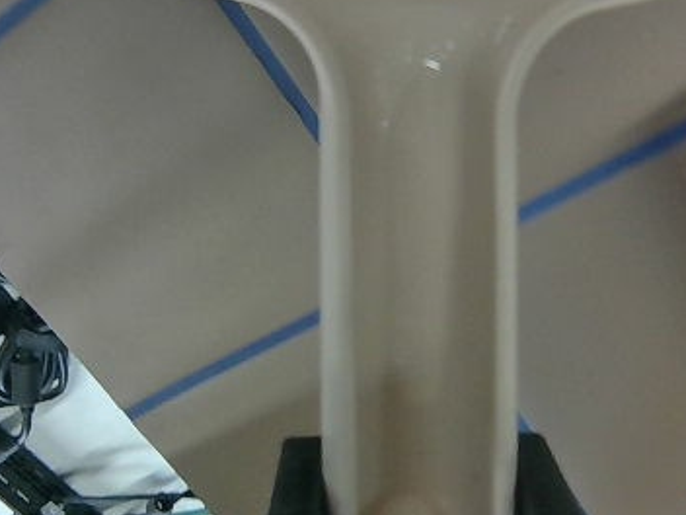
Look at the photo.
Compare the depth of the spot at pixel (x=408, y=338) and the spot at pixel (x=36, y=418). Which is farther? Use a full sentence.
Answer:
Checking the spot at pixel (x=408, y=338) against the spot at pixel (x=36, y=418), the farther from the camera turns out to be the spot at pixel (x=36, y=418).
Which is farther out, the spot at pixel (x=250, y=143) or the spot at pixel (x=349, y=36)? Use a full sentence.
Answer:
Of the spot at pixel (x=250, y=143) and the spot at pixel (x=349, y=36), the one with the larger depth is the spot at pixel (x=250, y=143).
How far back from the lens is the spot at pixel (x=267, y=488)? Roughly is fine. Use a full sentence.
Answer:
From the lens, the spot at pixel (x=267, y=488) is about 66cm away.
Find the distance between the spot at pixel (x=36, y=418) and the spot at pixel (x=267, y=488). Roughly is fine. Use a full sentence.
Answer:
The distance separating the spot at pixel (x=36, y=418) and the spot at pixel (x=267, y=488) is roughly 48cm.
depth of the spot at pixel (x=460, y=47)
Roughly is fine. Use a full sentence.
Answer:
Relative to the camera, the spot at pixel (x=460, y=47) sits at a depth of 16cm.
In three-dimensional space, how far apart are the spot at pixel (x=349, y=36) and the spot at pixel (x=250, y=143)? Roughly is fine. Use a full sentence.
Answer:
The actual distance between the spot at pixel (x=349, y=36) and the spot at pixel (x=250, y=143) is close to 38cm.
